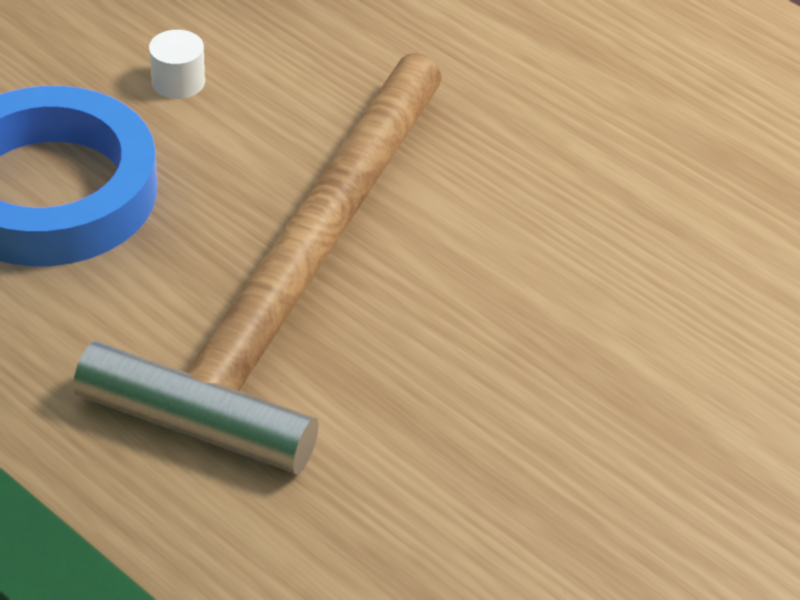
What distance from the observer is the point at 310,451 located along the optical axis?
920mm

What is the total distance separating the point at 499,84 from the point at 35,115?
9.83 inches

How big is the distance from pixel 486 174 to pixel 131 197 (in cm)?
18.6

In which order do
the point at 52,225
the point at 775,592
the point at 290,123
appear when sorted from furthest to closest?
the point at 290,123 → the point at 52,225 → the point at 775,592

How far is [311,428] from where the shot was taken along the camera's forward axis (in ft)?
2.986

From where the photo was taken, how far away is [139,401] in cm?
91.8

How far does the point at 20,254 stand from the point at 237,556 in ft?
0.686

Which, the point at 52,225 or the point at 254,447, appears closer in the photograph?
the point at 254,447

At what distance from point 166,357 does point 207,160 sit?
140 mm

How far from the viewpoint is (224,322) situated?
94.8cm

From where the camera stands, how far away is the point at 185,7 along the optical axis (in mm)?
1150

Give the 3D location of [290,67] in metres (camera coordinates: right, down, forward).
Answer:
(-0.060, -0.127, 1.116)

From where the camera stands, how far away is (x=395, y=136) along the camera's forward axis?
3.447 feet

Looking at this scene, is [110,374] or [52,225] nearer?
[110,374]

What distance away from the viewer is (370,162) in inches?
40.62

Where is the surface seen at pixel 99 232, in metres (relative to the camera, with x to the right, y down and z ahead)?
(-0.146, -0.033, 0.999)

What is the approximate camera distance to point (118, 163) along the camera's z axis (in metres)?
1.051

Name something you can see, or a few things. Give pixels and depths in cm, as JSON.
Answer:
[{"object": "hammer", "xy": [265, 303], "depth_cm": 95.6}]
